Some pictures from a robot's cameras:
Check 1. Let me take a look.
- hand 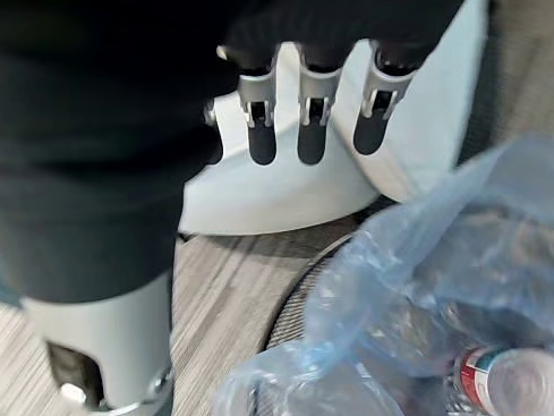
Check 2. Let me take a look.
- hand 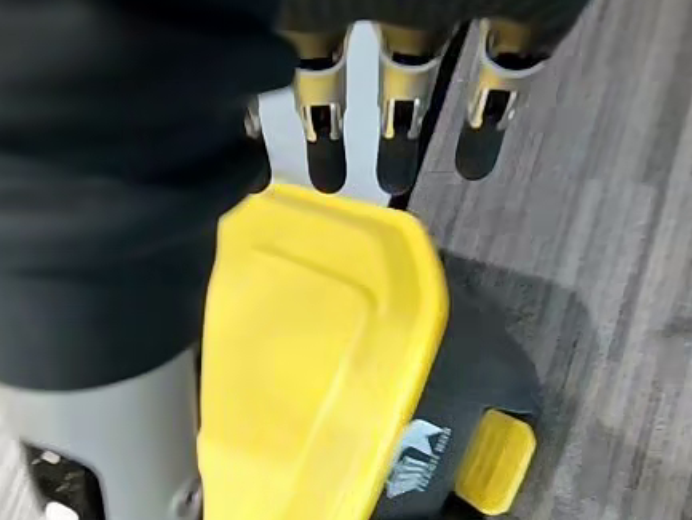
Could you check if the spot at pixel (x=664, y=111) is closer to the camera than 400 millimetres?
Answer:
Nope
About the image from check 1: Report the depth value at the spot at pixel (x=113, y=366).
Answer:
63 millimetres.
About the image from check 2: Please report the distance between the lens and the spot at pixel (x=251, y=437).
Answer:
The depth is 368 millimetres.
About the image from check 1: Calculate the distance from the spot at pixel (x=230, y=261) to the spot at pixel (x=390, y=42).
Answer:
Best guess: 683 millimetres.
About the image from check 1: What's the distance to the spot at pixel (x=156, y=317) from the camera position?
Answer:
About 65 millimetres from the camera.
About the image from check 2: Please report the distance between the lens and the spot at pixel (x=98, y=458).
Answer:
70 millimetres, roughly.
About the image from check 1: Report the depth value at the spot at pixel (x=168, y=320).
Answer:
The depth is 68 millimetres.
